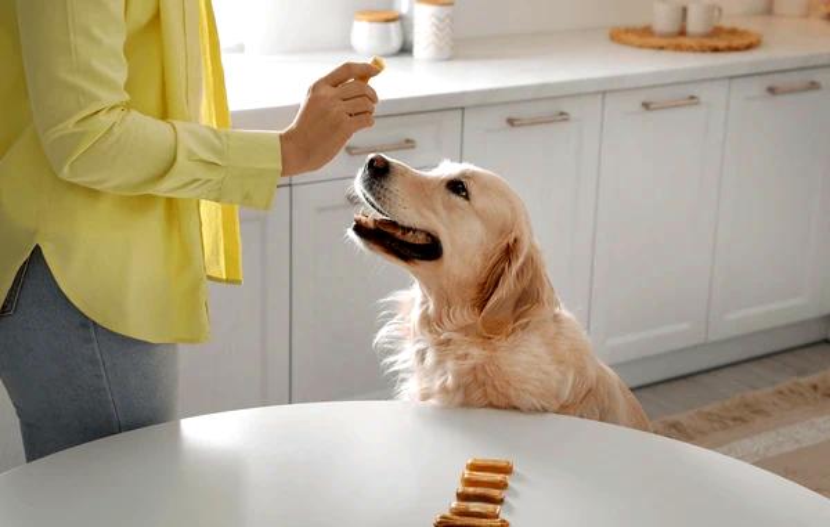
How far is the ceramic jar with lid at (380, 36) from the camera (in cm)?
417.5
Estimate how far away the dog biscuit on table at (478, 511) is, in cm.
205.6
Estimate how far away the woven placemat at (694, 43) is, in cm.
437.5
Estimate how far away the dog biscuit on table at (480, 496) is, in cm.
209.5
